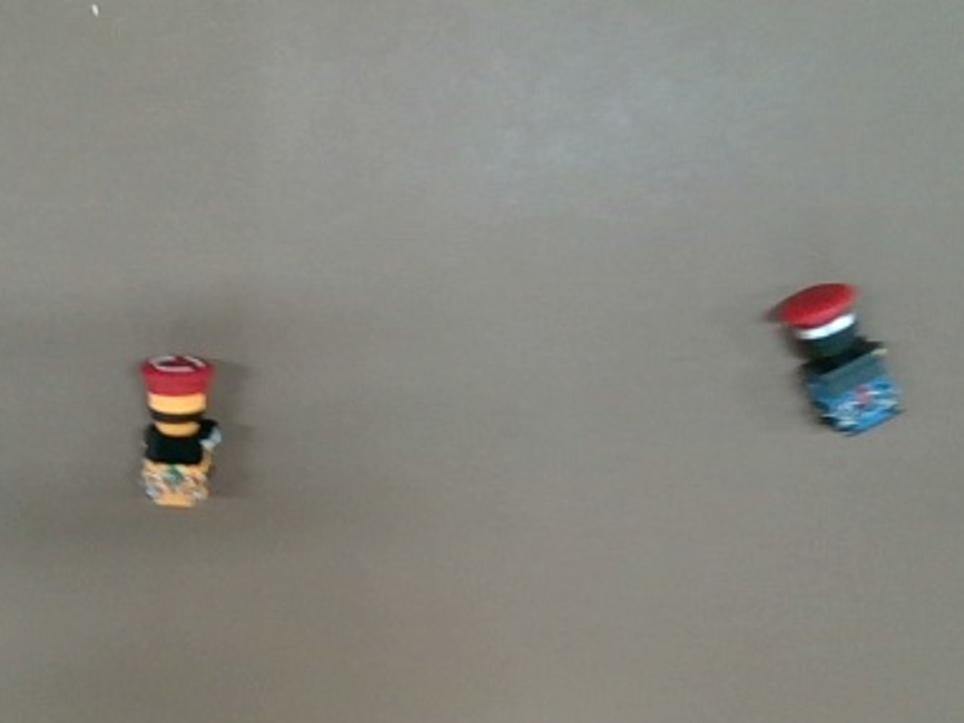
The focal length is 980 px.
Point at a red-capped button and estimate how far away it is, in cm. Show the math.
Location: (819, 305)
Edge pixels: (784, 320), (855, 288)
Size in pixels = √((855 − 784)² + (320 − 288)²) = 78 px
True size ≈ 3.9 cm
Distance from the camera = focal length × true size / size in pixels = 980 × 3.9 / 78 = 49.0 cm
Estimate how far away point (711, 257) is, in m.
0.53
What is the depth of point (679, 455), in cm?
55.8
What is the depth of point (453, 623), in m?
0.58
